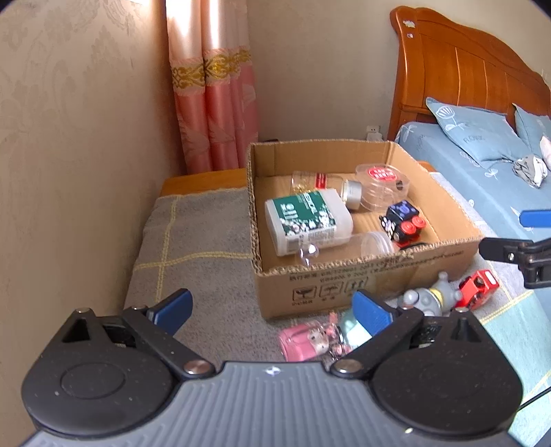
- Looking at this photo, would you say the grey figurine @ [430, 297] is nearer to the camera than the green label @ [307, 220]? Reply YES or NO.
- YES
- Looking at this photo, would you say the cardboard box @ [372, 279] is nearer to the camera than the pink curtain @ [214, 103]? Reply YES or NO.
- YES
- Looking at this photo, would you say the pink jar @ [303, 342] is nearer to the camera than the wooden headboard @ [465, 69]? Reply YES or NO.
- YES
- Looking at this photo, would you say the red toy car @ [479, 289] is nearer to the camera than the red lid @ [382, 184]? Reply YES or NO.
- YES
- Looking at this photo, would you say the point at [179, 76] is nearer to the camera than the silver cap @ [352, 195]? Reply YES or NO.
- NO
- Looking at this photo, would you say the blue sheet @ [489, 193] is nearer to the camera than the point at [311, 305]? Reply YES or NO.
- NO
